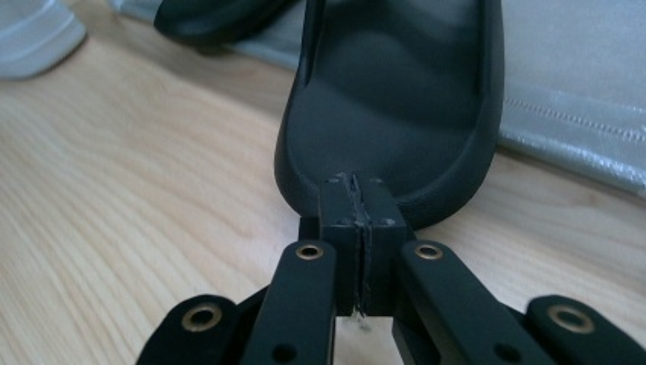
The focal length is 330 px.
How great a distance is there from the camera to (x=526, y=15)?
208mm

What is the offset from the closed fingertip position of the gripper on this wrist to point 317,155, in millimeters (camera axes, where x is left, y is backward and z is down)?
(10, -6, -16)

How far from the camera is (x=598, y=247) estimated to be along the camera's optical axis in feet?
0.421

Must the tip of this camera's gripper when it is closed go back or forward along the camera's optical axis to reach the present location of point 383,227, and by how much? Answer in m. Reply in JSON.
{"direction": "back", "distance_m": 0.037}

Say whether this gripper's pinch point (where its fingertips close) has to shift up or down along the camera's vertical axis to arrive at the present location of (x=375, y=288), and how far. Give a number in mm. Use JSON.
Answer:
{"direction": "down", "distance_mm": 18}

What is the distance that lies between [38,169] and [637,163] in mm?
336

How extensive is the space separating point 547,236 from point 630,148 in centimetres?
5.7

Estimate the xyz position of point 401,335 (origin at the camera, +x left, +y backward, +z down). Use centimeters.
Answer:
(-1.7, -7.0, 3.3)

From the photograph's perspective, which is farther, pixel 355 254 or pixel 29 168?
pixel 29 168

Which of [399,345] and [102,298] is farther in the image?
[102,298]

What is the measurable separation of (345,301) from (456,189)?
47 millimetres

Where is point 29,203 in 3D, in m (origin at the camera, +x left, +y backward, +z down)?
(0.183, -0.206, 0.013)

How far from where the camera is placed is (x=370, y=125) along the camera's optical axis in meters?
0.148

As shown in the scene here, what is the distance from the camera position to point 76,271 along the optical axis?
170 millimetres

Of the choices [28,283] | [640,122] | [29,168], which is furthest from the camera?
[29,168]

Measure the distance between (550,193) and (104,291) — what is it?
21.2cm

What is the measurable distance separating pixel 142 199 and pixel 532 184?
0.202m

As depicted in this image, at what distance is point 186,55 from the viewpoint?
0.884ft

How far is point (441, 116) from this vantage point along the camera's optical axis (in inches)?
5.61

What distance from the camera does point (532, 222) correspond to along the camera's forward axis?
0.454 feet

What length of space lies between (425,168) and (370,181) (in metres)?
0.021

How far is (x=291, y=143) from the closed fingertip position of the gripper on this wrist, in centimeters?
3.2

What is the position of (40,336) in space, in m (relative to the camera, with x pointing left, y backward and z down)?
(0.131, -0.153, 0.072)

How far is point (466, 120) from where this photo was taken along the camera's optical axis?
11.8 cm

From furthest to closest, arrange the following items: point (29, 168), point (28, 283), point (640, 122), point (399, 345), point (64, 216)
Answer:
1. point (29, 168)
2. point (64, 216)
3. point (28, 283)
4. point (640, 122)
5. point (399, 345)

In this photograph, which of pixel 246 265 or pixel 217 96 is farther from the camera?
pixel 217 96

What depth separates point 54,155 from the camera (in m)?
0.228
